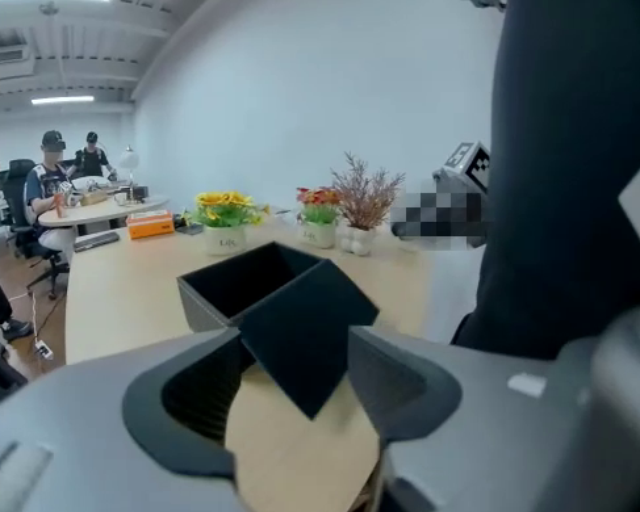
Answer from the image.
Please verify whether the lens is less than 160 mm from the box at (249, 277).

no

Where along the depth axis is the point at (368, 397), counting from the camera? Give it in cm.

Seen from the camera, the point at (368, 397) lies at a depth of 10.2 cm.

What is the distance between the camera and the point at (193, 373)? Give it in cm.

The z-distance from the camera to the point at (193, 373) is 7.2 cm.

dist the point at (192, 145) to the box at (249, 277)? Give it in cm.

Going straight from the point at (192, 145) to the box at (249, 277) covers 210.9 cm.

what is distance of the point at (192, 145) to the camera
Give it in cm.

The point at (192, 145) sits 161.0 cm from the camera.

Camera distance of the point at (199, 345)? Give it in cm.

The camera is separated from the point at (199, 345) by 8.8 cm.

